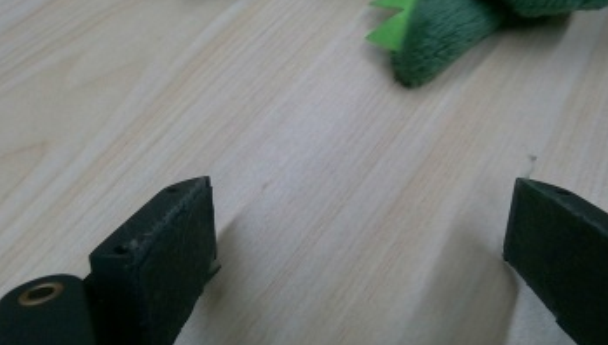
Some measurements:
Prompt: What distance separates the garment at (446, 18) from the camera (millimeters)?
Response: approximately 121 mm

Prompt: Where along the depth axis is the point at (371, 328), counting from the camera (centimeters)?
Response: approximately 9.5 cm

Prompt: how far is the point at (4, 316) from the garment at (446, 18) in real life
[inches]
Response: approximately 5.1 in

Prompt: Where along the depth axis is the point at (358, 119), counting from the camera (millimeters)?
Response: approximately 124 mm

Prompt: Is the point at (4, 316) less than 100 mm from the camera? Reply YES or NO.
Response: YES

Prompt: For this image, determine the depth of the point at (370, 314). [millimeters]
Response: approximately 97 mm

